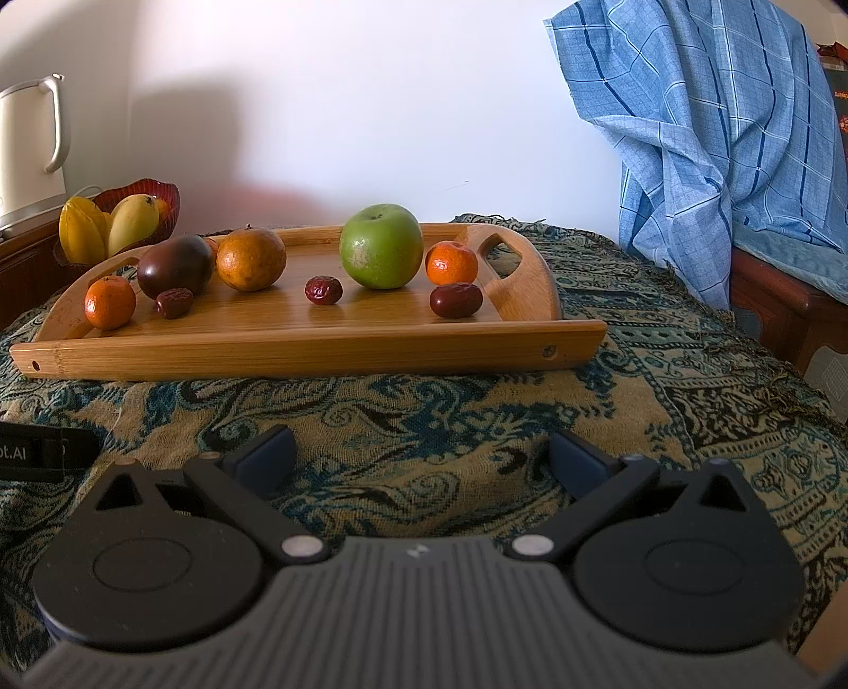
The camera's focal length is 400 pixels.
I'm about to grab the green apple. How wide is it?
5.7 centimetres or so.
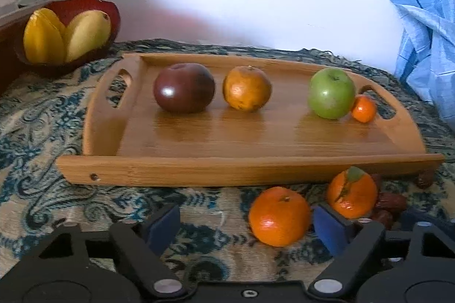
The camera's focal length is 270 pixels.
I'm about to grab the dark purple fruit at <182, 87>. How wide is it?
6.4 centimetres or so.
